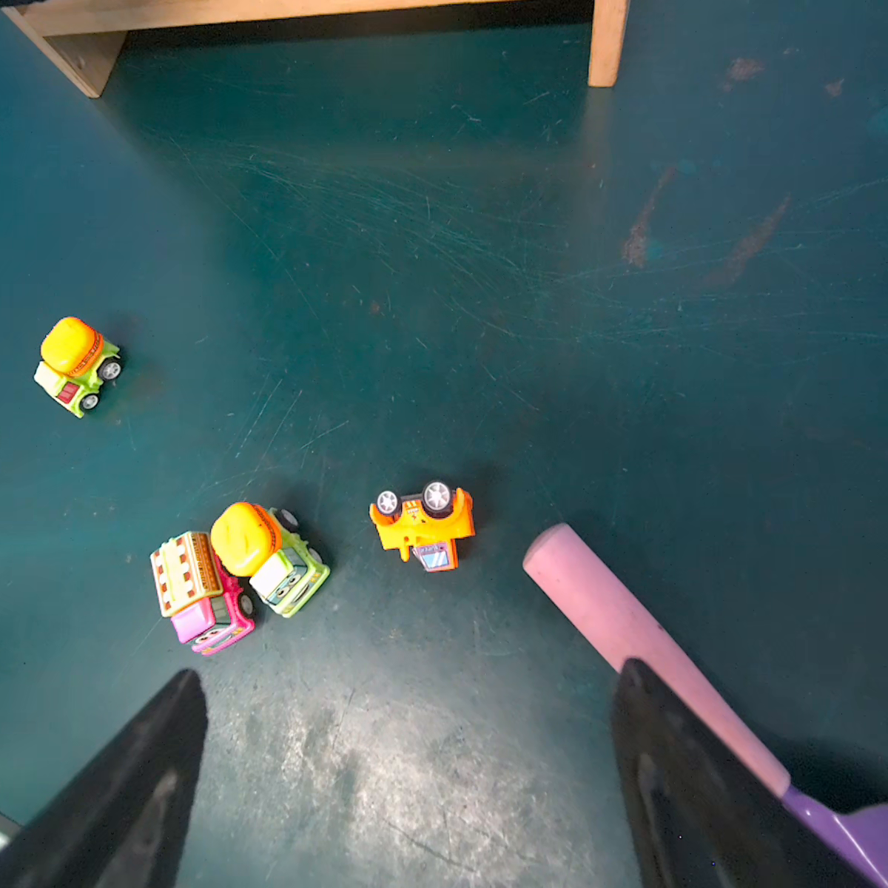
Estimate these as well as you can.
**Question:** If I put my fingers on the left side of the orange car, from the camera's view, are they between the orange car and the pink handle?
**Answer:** no

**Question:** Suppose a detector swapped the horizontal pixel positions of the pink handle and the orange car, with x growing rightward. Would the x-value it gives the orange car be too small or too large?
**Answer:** too large

